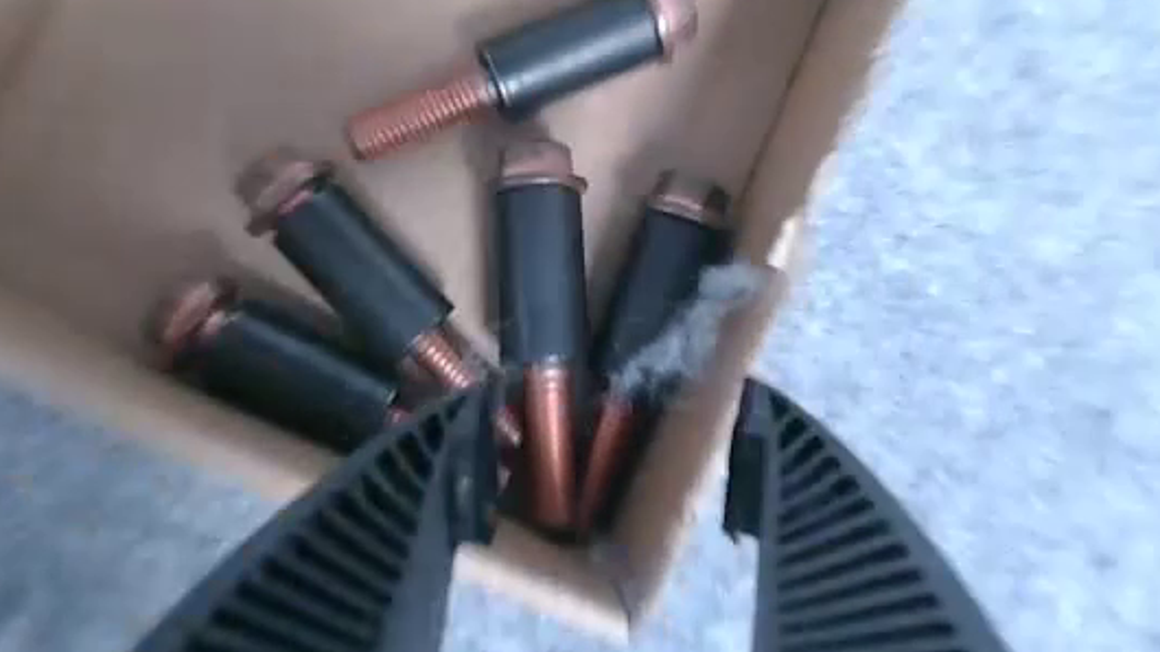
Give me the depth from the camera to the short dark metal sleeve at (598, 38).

Approx. 20.0 centimetres

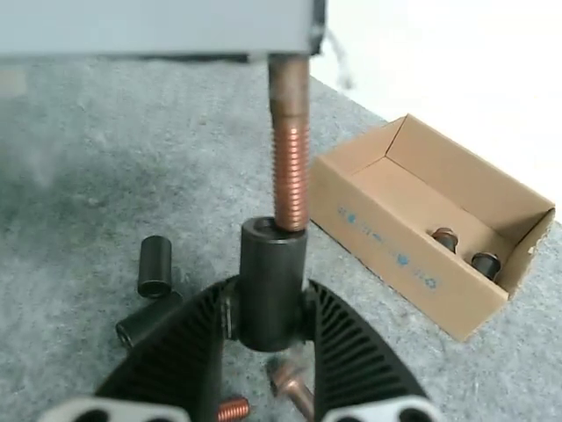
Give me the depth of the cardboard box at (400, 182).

Approx. 38.2 centimetres

